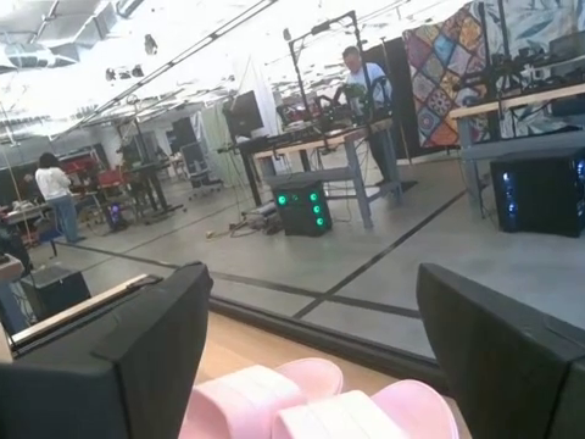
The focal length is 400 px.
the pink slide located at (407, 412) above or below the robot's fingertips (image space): below
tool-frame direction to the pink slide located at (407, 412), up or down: down
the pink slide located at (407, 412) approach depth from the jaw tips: 13.0 centimeters
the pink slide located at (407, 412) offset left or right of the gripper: 8.6 centimeters to the right
